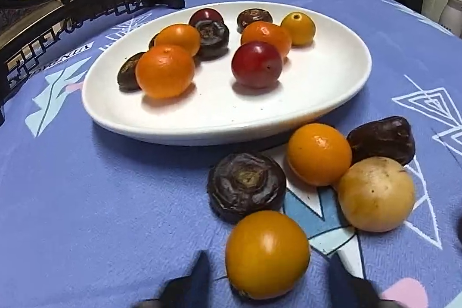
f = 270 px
[INFO] breadth of the yellow-orange fruit seen at <267, 253>: 36 mm
[INFO] farther target (the white jug seen at <459, 8>, the tan round fruit seen at <377, 194>): The white jug
[INFO] measured distance the yellow-orange fruit seen at <267, 253> to the white jug seen at <459, 8>: 1536 mm
[INFO] camera range to the yellow-orange fruit seen at <267, 253>: 101 mm
